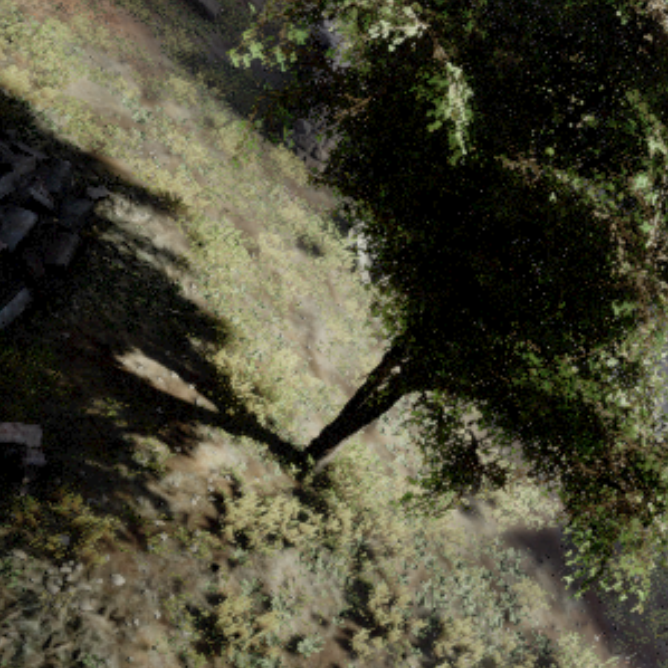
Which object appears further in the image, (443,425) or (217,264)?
(217,264)

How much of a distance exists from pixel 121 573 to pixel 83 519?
76 centimetres

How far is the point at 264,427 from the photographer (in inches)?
483

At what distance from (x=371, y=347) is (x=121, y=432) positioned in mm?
7371

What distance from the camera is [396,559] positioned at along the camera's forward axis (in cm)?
1178

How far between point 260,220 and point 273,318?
358cm

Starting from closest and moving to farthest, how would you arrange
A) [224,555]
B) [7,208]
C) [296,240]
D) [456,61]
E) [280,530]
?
1. [456,61]
2. [224,555]
3. [280,530]
4. [7,208]
5. [296,240]

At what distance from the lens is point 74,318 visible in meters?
11.6

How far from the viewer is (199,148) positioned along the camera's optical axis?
17670 mm

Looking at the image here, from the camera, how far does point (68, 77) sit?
16416 millimetres

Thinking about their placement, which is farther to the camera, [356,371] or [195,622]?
[356,371]

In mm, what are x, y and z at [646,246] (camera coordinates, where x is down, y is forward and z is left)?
(-753, 6054, -2713)

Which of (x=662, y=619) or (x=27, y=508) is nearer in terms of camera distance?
(x=27, y=508)

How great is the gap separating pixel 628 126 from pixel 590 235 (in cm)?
106

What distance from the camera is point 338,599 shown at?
1041 cm

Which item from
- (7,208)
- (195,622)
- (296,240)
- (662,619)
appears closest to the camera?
(195,622)

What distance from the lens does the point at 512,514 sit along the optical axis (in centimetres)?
1384

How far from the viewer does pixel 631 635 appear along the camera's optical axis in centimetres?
1271

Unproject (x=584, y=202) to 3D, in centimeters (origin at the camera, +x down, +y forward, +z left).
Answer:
(-113, 628, -220)

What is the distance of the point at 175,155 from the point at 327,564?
32.8 ft

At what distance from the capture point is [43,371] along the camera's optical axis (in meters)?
10.5

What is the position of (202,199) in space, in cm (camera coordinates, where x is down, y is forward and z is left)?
(-251, 1586, 247)

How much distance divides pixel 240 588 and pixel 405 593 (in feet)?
10.2
